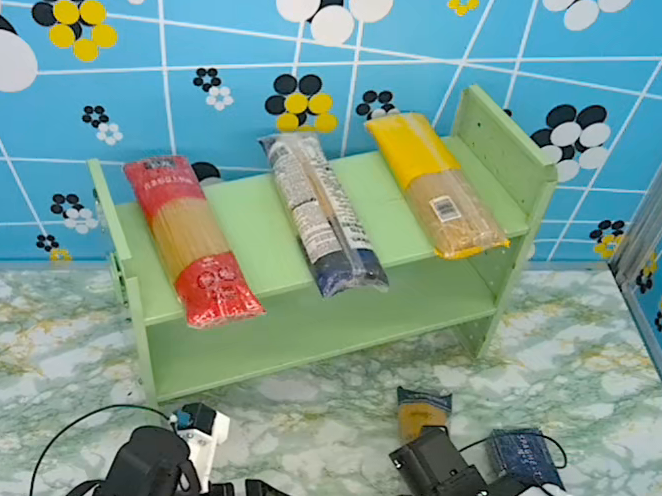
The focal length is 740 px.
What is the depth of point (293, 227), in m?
0.872
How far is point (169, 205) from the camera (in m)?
0.864
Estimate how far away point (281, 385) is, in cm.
108.0
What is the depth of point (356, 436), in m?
1.022
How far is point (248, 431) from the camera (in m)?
1.026
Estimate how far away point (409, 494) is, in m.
0.765
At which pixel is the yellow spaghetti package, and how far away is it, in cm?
(460, 225), 84.5 cm
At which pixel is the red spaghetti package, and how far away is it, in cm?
(211, 286), 76.9 cm
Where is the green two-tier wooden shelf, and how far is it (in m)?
(441, 307), 0.991 m
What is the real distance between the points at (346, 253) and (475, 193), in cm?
19.3
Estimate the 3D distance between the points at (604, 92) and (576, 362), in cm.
38.4
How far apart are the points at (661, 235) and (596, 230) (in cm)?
9.3
